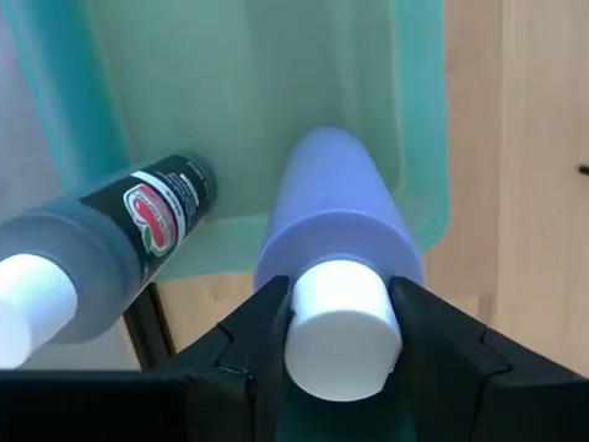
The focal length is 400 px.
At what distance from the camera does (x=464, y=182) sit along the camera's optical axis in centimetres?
25.0

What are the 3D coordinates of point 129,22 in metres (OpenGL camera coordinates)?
(-0.095, 0.114, -0.230)

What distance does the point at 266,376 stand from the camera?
2.77 inches

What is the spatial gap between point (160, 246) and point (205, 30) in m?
0.136

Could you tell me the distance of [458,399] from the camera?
66mm

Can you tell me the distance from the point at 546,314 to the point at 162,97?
0.298 m

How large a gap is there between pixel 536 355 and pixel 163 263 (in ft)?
0.479

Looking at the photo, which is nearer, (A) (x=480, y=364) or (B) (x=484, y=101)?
(A) (x=480, y=364)

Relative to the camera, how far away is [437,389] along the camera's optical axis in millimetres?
73

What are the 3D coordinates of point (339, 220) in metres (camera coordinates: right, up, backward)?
(0.012, 0.000, -0.104)

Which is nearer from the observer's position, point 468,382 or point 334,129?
point 468,382

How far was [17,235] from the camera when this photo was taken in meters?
0.126

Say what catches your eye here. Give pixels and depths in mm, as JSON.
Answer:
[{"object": "purple paint bottle", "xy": [333, 233], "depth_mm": 105}, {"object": "dark bottle", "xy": [106, 251], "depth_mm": 133}]

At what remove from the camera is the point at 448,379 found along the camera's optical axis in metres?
0.069

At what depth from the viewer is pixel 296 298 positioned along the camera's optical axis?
0.097 meters

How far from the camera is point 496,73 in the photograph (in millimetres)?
228
